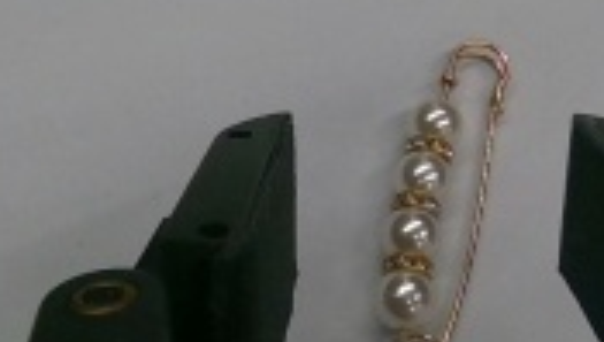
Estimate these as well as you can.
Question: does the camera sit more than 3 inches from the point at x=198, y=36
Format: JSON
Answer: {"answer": true}

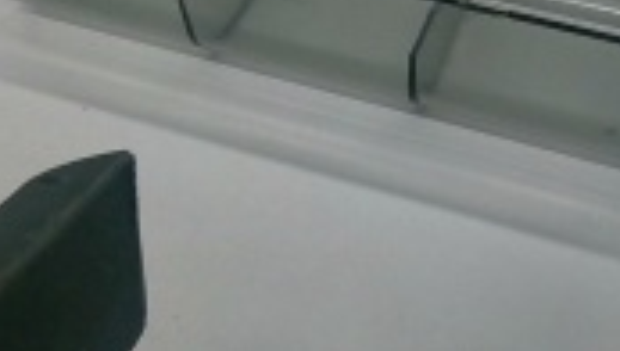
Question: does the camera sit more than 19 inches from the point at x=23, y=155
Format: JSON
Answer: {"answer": false}

